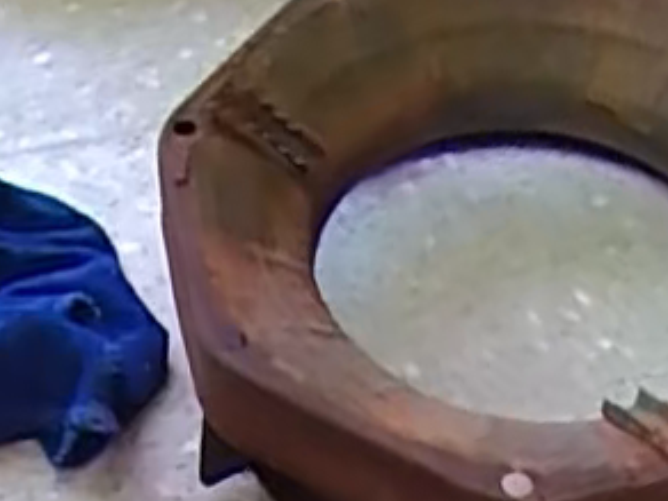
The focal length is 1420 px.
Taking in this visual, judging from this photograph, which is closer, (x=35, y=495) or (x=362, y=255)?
(x=35, y=495)

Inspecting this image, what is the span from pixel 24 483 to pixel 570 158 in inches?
9.81

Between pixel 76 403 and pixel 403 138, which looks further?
pixel 403 138

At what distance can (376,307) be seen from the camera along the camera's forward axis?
1.689 ft

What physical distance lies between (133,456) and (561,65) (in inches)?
8.17

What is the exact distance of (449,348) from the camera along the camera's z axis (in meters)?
0.508

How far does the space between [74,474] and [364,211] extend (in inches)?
6.11

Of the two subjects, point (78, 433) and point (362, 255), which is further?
point (362, 255)

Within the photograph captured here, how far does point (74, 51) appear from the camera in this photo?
58.1 cm

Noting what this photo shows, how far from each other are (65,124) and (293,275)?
0.152 meters

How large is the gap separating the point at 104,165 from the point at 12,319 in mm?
105

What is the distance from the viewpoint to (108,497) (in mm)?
461

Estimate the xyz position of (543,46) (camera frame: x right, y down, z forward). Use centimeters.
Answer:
(7.7, -7.5, 52.1)

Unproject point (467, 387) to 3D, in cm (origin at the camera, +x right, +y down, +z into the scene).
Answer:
(4.6, 4.7, 48.5)

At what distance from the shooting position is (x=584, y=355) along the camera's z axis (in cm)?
50.0

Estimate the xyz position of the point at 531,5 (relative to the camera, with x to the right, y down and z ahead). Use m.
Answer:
(0.075, -0.092, 0.533)

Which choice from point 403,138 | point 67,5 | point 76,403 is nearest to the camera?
point 76,403

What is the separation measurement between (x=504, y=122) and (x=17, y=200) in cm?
18.6

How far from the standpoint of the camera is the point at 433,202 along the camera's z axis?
0.553 metres

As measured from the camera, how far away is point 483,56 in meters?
0.528

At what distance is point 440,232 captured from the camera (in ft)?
1.771

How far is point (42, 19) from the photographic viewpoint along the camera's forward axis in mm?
593

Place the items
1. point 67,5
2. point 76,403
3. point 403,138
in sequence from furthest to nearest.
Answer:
point 67,5, point 403,138, point 76,403
